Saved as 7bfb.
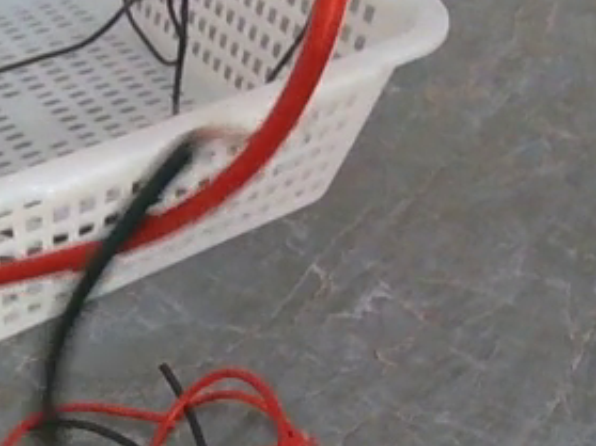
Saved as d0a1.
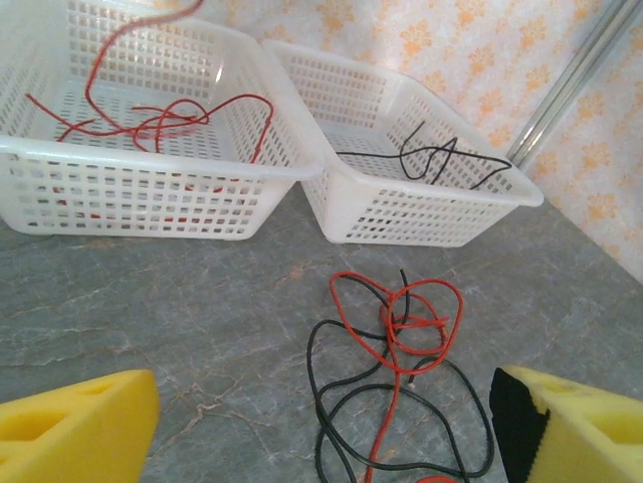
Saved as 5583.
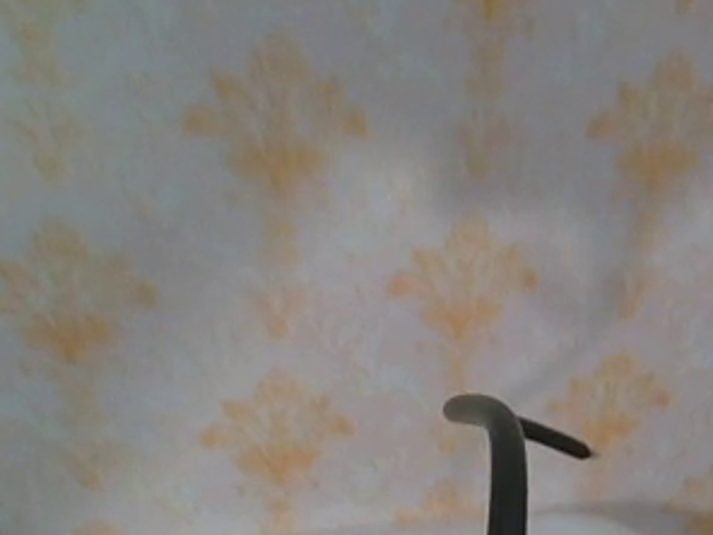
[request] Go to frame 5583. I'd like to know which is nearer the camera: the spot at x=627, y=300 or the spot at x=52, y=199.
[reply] the spot at x=52, y=199
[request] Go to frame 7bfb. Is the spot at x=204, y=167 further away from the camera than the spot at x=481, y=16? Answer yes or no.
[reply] no
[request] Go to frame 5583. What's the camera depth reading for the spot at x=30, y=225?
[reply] 13.0 in
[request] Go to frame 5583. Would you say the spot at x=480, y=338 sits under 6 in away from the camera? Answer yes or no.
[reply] no
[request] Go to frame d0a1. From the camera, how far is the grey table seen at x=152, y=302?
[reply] 11.6 in
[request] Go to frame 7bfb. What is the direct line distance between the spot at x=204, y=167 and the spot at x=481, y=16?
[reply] 13.7 in
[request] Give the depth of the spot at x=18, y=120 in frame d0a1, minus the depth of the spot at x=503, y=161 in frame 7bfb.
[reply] -5.0 in
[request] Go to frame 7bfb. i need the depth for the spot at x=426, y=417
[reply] 13.1 in
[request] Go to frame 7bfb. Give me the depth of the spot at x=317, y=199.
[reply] 17.0 in
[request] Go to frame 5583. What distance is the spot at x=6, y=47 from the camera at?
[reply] 12.1 in
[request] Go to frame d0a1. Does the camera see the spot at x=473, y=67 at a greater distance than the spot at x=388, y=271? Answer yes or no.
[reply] yes
